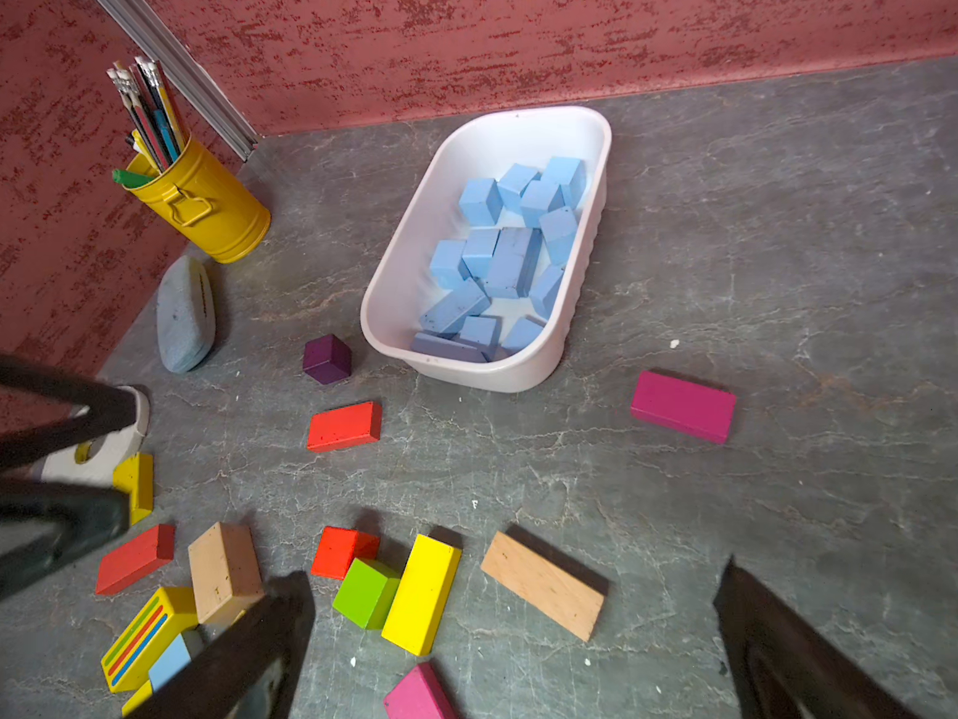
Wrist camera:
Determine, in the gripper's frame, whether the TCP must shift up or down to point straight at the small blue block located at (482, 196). Up
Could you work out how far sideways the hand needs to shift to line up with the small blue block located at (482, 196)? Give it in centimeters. Left: 2.9 centimeters
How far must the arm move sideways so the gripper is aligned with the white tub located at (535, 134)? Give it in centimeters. Right: 2.1 centimeters
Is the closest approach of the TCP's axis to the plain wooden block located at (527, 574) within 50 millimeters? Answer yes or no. No
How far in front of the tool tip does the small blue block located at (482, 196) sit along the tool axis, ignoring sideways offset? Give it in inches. 14.1 inches
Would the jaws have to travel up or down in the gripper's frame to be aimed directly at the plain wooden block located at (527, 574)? Down
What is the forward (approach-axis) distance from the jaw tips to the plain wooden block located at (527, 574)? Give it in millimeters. 111 millimeters
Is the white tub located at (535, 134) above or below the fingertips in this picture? Above
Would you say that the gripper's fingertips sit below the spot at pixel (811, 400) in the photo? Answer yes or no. Yes
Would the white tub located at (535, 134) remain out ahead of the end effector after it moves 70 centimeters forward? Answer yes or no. No
